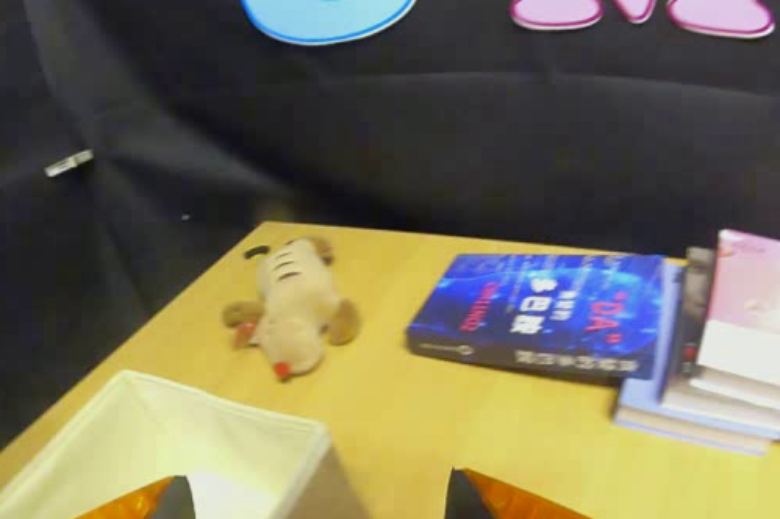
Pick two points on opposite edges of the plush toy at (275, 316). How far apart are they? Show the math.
Actual span ≈ 13.9 cm
Endpoints: (237, 334), (336, 289)
Span in the image = √((336 - 237)² + (334 - 289)²) = 109 px
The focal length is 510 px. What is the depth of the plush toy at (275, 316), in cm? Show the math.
Distance from the camera = focal length · actual span / span in the image = 510 · 13.9 / 109 = 65.0 cm
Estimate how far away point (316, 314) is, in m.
0.616
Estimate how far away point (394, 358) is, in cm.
57.8
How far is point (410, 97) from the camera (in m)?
0.735
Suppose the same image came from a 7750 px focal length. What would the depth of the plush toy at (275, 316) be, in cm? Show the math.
Distance from the camera = focal length · actual span / span in the image = 7750 · 13.9 / 109 = 988.3 cm
